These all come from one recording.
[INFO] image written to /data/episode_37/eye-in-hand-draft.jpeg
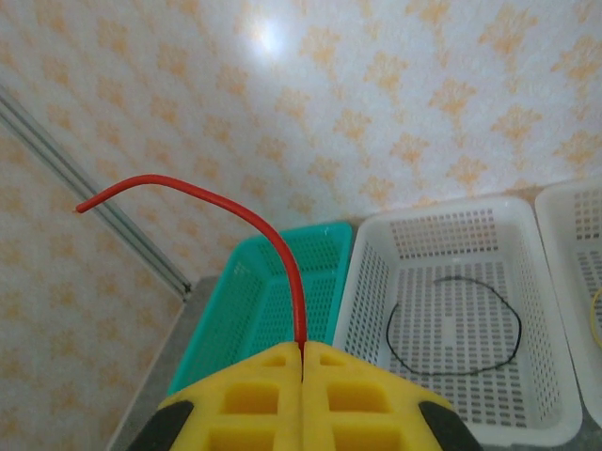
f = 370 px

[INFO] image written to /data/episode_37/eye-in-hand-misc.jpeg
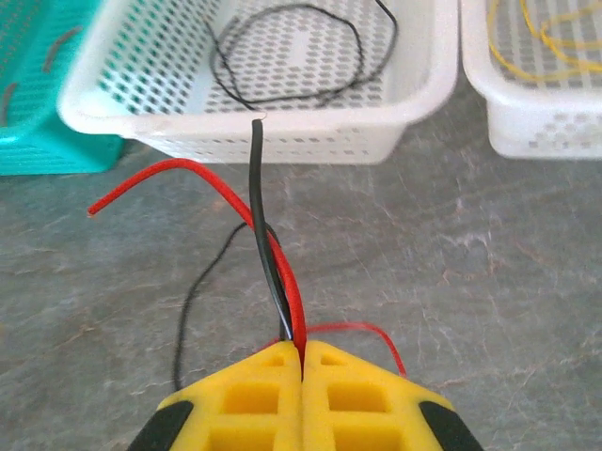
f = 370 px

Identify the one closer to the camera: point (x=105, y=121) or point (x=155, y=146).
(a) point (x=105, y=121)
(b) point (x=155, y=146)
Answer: (a) point (x=105, y=121)
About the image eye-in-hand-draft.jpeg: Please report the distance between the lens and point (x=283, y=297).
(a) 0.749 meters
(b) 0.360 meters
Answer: (a) 0.749 meters
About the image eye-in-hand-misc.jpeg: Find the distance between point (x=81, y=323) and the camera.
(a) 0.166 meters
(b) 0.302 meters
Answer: (b) 0.302 meters
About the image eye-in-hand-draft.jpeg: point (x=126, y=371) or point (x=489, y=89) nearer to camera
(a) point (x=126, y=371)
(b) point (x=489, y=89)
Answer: (b) point (x=489, y=89)
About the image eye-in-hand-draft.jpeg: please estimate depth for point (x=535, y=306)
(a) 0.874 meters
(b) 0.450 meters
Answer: (b) 0.450 meters
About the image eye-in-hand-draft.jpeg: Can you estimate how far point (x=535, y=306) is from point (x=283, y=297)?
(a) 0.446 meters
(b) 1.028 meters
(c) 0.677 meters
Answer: (a) 0.446 meters
